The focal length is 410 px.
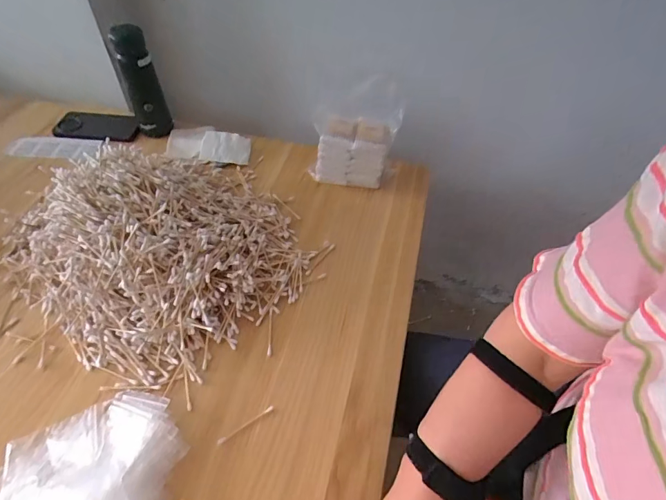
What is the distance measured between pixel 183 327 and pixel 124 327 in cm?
7.2

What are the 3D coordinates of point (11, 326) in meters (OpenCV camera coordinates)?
(-0.396, 0.094, 0.504)

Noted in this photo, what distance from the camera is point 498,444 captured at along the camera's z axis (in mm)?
338

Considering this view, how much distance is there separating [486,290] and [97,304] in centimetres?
79.3

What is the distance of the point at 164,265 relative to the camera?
1.688ft

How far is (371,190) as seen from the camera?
0.644 m

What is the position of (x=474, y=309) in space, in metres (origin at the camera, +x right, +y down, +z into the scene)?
(0.340, 0.143, 0.980)

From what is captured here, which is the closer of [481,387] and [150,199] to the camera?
[481,387]

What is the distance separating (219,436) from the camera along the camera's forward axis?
442mm

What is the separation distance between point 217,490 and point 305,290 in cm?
24.6

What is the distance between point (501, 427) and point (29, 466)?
454 millimetres

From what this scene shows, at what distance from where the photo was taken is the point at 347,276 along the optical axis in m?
0.582

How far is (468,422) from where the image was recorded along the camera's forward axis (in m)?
0.336

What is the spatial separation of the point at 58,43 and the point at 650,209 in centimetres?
93.2

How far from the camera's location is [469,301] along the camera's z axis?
3.212ft

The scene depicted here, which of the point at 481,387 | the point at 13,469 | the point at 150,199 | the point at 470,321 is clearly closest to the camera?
the point at 481,387

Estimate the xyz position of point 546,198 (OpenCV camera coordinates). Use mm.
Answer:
(374, -90, 718)

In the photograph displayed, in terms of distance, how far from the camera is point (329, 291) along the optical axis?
554 mm

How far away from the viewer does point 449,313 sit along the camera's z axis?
39.10 inches

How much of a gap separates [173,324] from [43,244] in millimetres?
211

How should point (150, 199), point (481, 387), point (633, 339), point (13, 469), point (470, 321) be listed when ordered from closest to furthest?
point (633, 339) < point (481, 387) < point (13, 469) < point (150, 199) < point (470, 321)

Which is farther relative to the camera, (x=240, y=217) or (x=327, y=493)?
(x=240, y=217)

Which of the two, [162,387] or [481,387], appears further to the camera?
[162,387]
